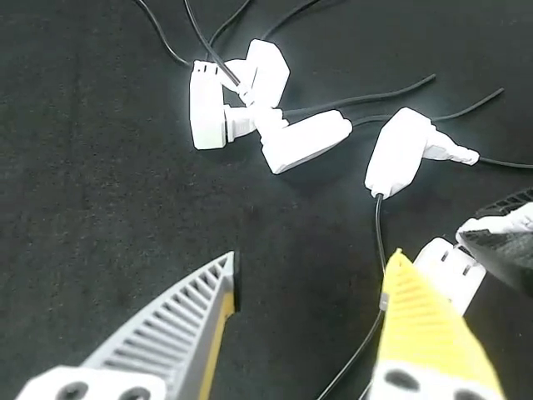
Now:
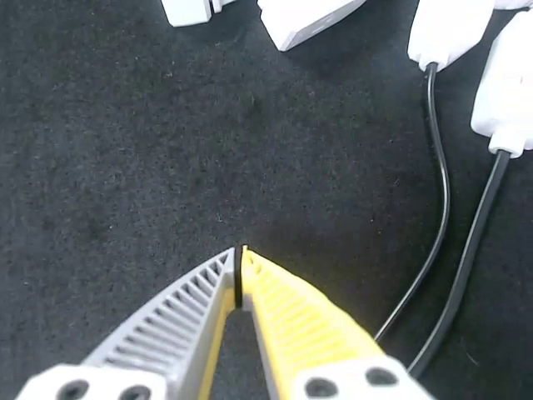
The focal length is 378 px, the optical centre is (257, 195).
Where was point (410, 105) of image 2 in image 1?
[365, 221]
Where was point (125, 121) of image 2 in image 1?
[154, 215]
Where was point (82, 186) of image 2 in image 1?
[115, 263]
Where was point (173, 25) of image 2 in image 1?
[197, 148]
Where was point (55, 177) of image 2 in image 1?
[95, 254]
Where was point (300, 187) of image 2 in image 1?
[282, 276]
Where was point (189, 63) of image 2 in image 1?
[206, 177]
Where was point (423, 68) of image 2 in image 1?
[374, 196]
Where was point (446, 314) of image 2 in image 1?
hidden
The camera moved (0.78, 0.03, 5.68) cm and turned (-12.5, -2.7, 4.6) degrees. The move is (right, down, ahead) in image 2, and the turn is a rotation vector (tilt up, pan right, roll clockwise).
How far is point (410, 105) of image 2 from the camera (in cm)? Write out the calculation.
In image 1: (365, 221)
Lens distortion: small
Without the rotation = (365, 221) rotated by (12.5, 2.7, -4.6) degrees = (384, 128)
Disparity in x = 384 - 410 = -26 px
Pixels from centre = 384 - 257 = 127 px
Depth = (focal length * move right - pixels from centre * move ahead) / disparity = (378 * 0.78 - 127 * 5.68) / (-26) = (294.84 - 721.36) / (-26) = -426.52 / (-26) = 16.4 cm
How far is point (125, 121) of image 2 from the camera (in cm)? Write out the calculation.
In image 1: (154, 215)
Lens distortion: small
Without the rotation = (154, 215) rotated by (12.5, 2.7, -4.6) degrees = (171, 140)
Disparity in x = 171 - 125 = 46 px
Pixels from centre = 171 - 257 = -86 px
Depth = (focal length * move right - pixels from centre * move ahead) / disparity = (378 * 0.78 - (-86) * 5.68) / 46 = (294.84 - (-488.48)) / 46 = 783.32 / 46 = 17.0 cm
